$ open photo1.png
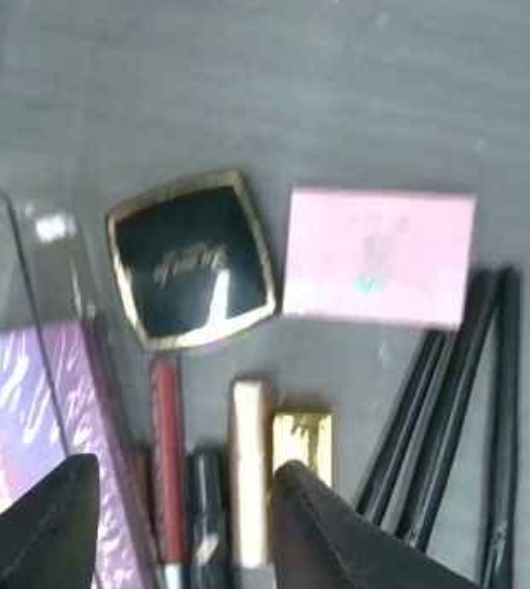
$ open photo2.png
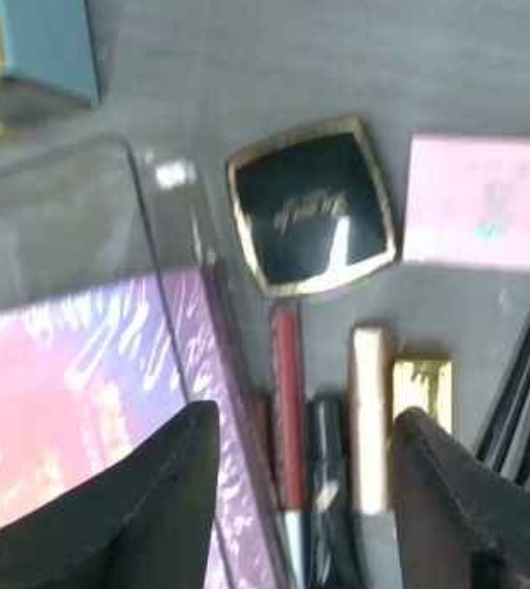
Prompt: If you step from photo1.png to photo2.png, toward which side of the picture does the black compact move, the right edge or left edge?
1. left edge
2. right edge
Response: 2

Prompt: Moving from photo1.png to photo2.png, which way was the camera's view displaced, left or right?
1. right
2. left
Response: 2

